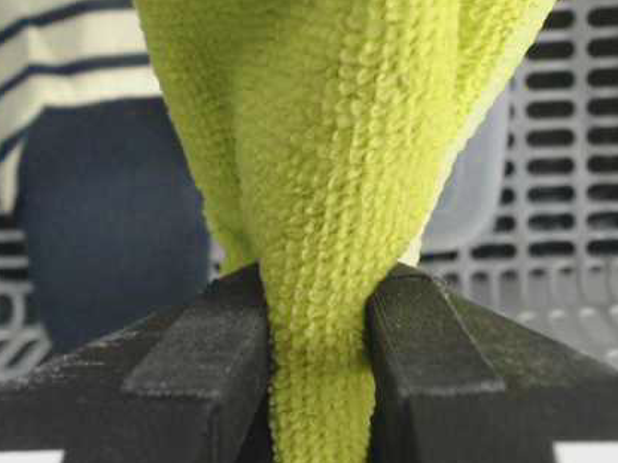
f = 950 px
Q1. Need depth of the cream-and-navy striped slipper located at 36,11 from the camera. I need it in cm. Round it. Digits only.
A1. 32

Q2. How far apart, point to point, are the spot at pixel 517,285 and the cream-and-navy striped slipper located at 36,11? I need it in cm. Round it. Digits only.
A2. 23

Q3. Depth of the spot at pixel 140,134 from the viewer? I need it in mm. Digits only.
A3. 327

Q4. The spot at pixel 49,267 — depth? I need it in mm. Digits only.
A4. 337

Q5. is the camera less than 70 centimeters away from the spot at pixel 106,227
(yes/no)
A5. yes

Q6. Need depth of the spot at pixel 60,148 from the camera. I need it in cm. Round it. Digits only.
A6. 33

